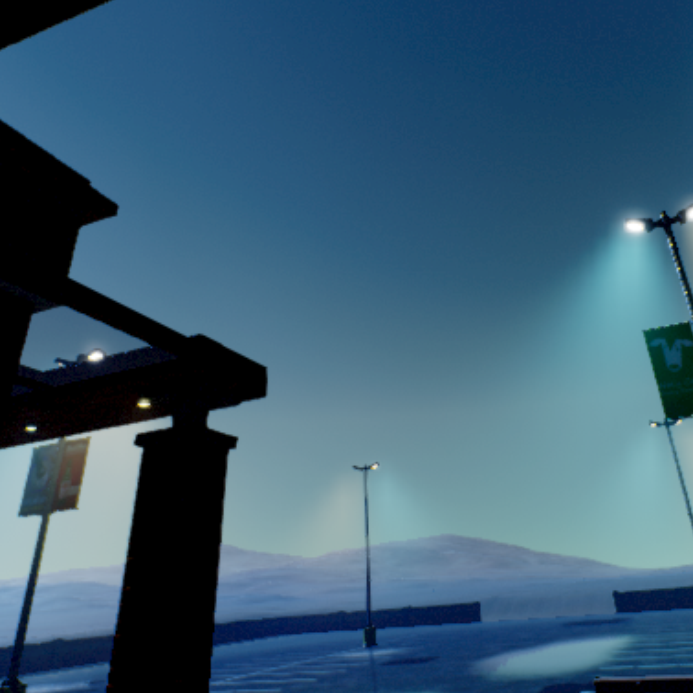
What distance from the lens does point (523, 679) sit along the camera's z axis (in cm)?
1729

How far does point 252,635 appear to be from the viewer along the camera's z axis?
182 feet

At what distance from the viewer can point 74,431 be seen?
269 inches

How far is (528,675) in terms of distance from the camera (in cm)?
1787

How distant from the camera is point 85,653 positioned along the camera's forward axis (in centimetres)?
4119

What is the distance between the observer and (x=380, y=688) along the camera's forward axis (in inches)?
721

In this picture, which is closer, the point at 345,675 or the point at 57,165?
the point at 57,165

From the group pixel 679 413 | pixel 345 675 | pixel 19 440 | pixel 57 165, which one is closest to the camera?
pixel 57 165

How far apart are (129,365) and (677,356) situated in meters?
11.2

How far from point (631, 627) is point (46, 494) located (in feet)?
94.1

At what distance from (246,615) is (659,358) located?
63569mm

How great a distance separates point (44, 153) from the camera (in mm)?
4101

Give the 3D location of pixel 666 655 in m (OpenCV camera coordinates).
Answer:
(10.68, 10.08, 19.23)

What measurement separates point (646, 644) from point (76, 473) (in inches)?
847

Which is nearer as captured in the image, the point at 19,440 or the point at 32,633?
the point at 19,440

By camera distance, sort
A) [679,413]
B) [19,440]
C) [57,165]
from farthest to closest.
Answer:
[679,413], [19,440], [57,165]

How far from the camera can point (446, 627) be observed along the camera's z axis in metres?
46.1

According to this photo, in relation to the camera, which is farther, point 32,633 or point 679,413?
point 32,633

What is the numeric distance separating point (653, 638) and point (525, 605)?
120ft

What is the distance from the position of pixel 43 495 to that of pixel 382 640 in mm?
26032

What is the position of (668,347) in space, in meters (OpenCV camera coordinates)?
(7.13, 0.00, 12.13)

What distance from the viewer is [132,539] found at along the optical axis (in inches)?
202

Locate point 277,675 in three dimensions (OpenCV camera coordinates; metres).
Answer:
(-2.31, 12.33, 24.39)
